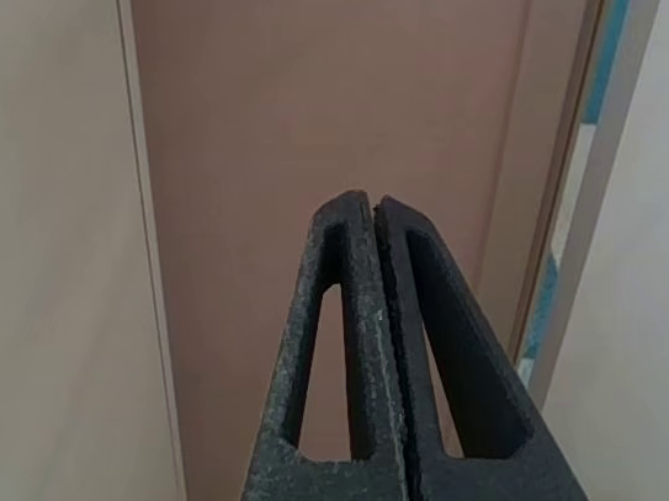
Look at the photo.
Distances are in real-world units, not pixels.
Straight-line distance, the spot at (642, 150) to the spot at (489, 288): 19 cm.
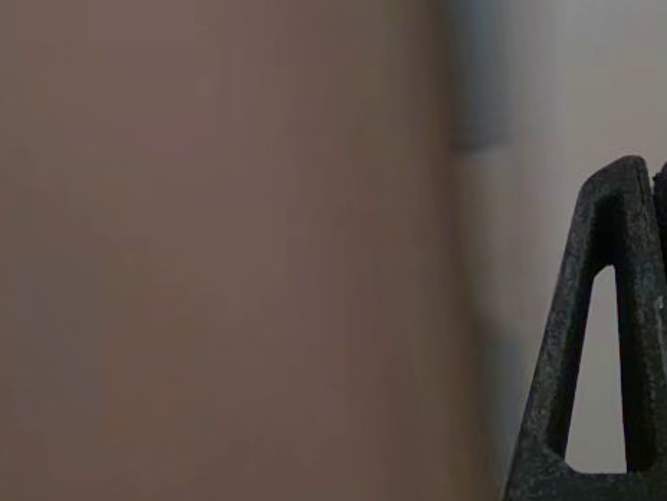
Straight-line distance, the spot at (49, 303) to the spot at (536, 130): 23 cm.
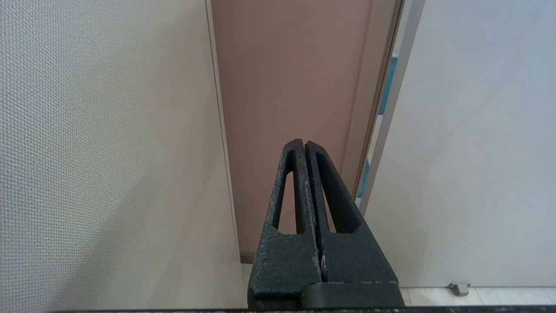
Straight-line distance, the spot at (242, 153) to the spot at (186, 194): 28 cm.
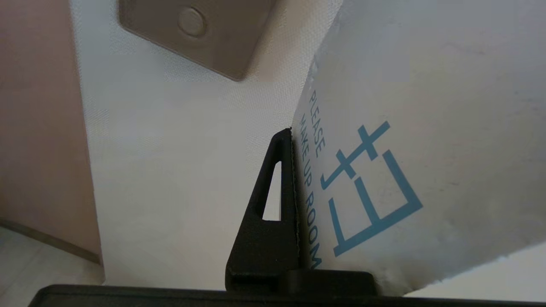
Straight-line distance, the spot at (195, 194) to the spot at (114, 91): 13 cm.
